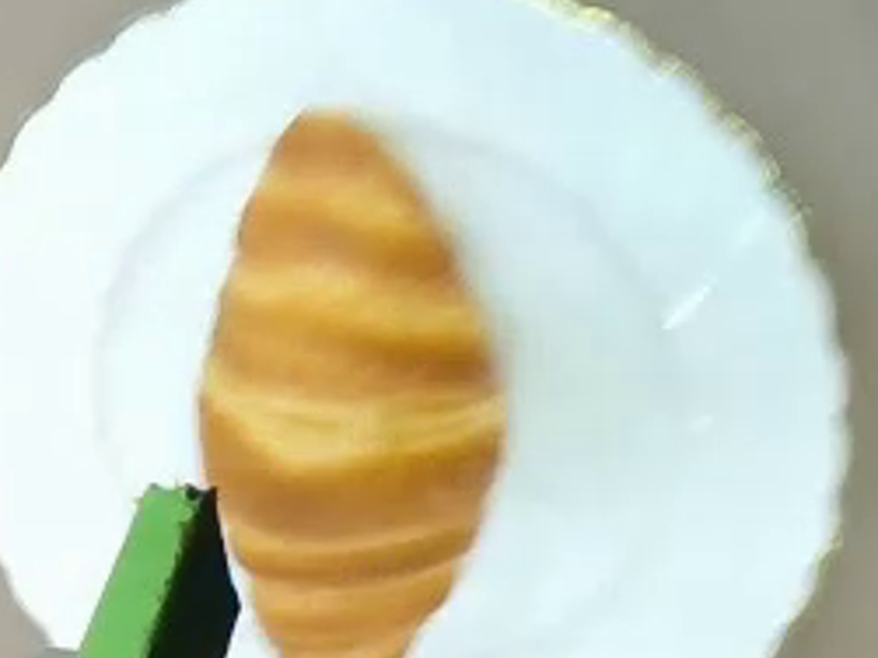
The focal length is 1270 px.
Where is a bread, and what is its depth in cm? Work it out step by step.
Location: (341, 400)
Opposite edges: (200, 381), (500, 451)
Apparent size = sqrt((500 - 200)^2 + (451 - 381)^2) = 308 px
Actual size: about 6.9 cm
Depth = focal length * actual size / apparent size = 1270 * 6.9 / 308 = 28.5 cm
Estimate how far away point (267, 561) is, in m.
0.28
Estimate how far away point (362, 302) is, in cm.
27.7
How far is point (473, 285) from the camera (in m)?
0.29
